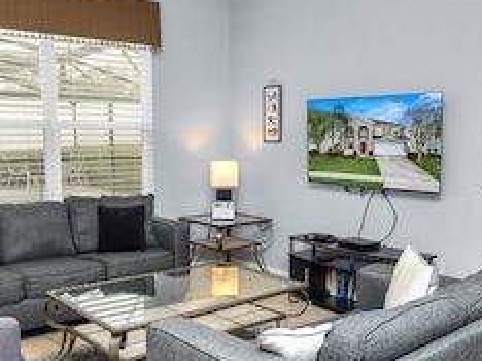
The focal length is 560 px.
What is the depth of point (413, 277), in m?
2.427
